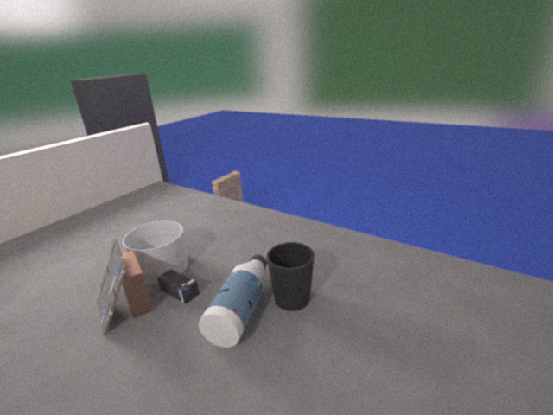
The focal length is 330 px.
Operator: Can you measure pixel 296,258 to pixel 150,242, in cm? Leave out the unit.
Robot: 31.0
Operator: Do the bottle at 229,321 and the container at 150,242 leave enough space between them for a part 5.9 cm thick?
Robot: yes
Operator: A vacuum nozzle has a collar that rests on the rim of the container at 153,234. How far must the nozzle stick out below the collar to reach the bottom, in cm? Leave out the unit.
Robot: 7.1
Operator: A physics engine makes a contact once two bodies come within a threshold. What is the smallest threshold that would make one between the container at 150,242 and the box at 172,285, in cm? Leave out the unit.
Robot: 0.6
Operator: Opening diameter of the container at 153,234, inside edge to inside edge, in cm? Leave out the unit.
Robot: 10.2
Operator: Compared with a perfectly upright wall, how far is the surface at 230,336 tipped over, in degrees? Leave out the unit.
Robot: 0
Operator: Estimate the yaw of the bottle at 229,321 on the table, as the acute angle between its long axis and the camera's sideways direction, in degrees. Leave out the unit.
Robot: 73
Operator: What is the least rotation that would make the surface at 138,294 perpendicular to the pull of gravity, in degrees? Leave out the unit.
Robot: 90
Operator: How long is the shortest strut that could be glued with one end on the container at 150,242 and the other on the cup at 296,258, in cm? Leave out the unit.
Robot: 18.0
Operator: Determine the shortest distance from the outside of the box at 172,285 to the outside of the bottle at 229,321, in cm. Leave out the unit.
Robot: 5.4
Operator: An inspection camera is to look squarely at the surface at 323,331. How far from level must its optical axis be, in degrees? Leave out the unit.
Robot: 90
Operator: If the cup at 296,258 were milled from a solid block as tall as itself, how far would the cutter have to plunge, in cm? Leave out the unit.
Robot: 8.2
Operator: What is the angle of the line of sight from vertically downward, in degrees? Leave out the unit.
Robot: 64
